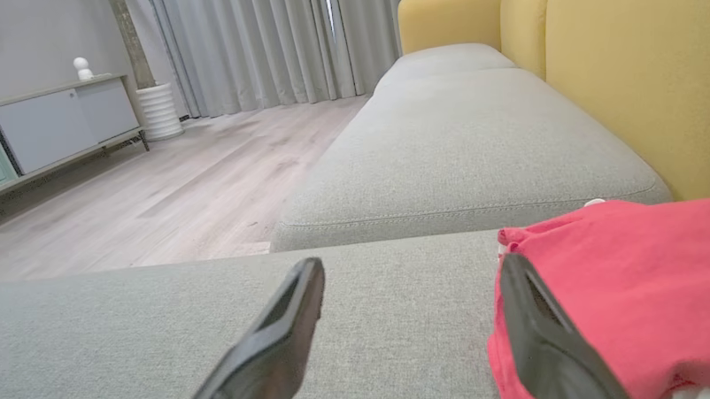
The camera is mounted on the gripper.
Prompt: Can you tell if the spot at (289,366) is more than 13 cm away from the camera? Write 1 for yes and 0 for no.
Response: 0

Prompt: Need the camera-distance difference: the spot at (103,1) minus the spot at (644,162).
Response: 270.1 cm

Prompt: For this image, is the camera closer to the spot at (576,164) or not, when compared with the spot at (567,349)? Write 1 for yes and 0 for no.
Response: 0

